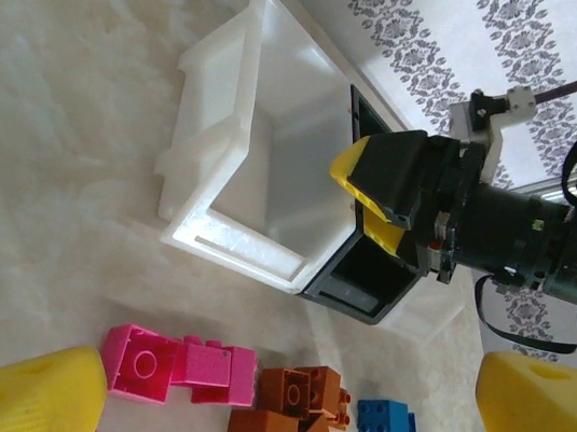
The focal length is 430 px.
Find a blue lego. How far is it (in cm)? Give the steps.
Location: (382, 418)
Endpoints: (357, 420), (408, 420)
Size in the image = 408 - 357 = 51 px
Physical size ≈ 4.8 cm
Depth = focal length * physical size / size in the image = 430 * 4.8 / 51 = 40.5 cm
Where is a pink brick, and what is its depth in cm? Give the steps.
Location: (137, 356)
Endpoints: (127, 397), (144, 329)
Size in the image = sqrt((144 - 127)^2 + (397 - 329)^2) = 70 px
Physical size ≈ 3.2 cm
Depth = focal length * physical size / size in the image = 430 * 3.2 / 70 = 19.7 cm
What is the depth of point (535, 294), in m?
0.819
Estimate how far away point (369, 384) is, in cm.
41.8
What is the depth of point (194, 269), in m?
0.279
